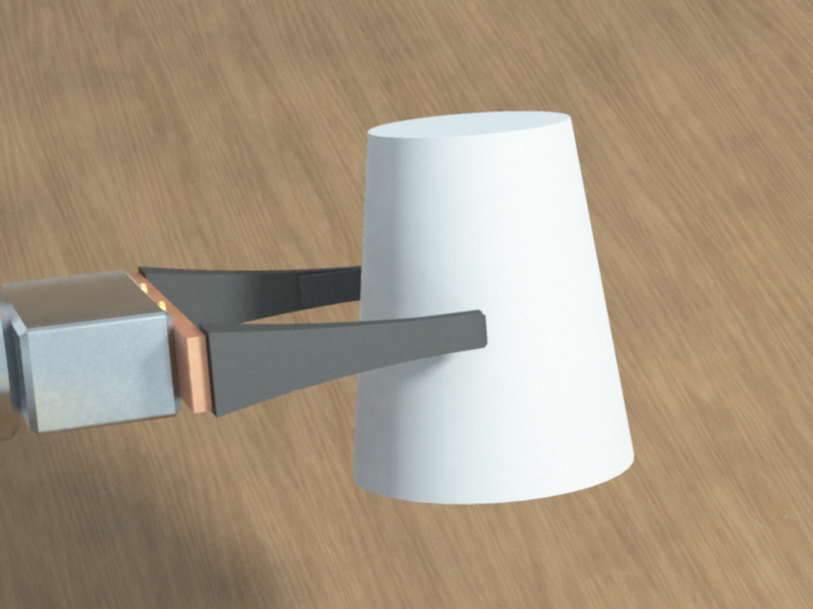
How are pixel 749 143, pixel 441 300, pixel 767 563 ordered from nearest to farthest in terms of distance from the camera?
1. pixel 441 300
2. pixel 767 563
3. pixel 749 143

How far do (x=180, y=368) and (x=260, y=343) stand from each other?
25 millimetres

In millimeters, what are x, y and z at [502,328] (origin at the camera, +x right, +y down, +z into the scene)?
(28, 7, 640)

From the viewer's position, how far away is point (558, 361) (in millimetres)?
647

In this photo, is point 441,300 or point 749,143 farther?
point 749,143

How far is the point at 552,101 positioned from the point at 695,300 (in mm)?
156

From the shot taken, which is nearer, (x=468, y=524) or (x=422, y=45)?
(x=468, y=524)

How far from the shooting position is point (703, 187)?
3.381 ft

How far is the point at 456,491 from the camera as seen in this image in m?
0.645

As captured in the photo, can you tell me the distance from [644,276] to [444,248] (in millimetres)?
358

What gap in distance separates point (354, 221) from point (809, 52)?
260mm

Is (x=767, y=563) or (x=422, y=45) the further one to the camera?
(x=422, y=45)

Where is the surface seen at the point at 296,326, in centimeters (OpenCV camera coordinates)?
(-3.0, 0.6, 61.0)

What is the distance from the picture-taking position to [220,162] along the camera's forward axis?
1.048 m

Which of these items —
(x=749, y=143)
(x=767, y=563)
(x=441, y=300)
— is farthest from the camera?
(x=749, y=143)

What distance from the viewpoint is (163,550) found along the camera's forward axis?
87.1cm

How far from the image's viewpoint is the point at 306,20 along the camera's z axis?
1.133 meters

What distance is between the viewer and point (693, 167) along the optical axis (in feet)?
3.416

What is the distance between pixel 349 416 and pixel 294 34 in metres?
0.275

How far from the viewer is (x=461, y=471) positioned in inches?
25.37

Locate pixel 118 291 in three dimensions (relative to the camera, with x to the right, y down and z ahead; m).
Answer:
(-0.085, -0.004, 0.647)

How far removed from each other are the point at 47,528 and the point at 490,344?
303 mm

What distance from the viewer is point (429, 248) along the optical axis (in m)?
0.642
